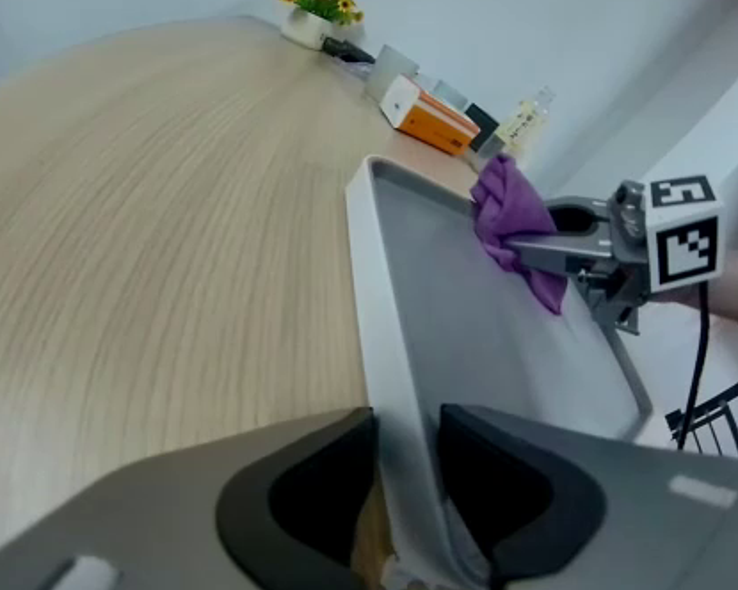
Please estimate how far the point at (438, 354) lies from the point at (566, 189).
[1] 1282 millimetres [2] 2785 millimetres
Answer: 1
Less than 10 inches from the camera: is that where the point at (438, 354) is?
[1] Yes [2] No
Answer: 1
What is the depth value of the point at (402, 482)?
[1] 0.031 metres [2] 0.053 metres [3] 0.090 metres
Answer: 3
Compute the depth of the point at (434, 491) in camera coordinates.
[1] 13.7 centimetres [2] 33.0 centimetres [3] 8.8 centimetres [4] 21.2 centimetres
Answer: 3
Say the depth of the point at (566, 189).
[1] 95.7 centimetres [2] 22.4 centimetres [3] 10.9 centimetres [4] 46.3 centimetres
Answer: 1
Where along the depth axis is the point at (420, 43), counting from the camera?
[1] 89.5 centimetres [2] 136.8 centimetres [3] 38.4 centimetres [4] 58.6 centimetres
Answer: 4
